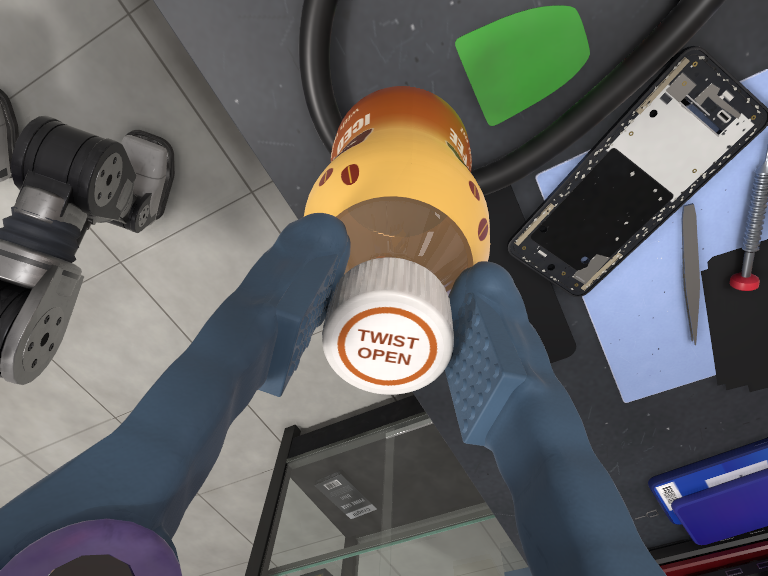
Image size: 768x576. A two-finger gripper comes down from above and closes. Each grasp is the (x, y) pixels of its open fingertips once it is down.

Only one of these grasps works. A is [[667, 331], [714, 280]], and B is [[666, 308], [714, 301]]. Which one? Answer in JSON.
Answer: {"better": "B", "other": "slips"}

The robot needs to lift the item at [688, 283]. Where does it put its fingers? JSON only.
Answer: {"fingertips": [[667, 292], [712, 283]]}

